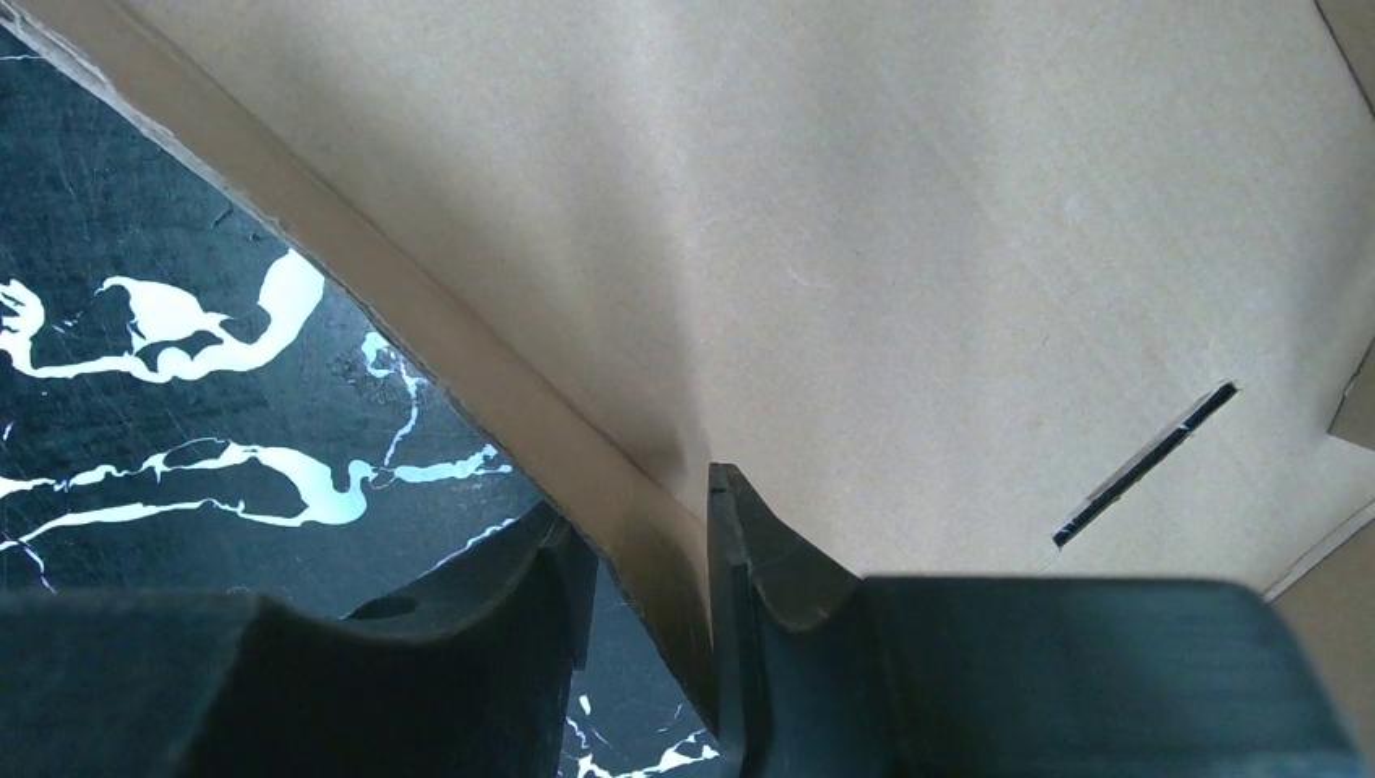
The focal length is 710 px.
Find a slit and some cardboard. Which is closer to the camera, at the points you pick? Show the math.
Slit: at (1176, 433), depth: about 18.1 cm
Cardboard: at (876, 247), depth: about 15.8 cm
Compare the depths: 15.8 < 18.1
Answer: cardboard
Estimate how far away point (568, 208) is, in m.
0.148
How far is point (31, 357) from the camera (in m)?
0.147
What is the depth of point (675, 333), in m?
0.159
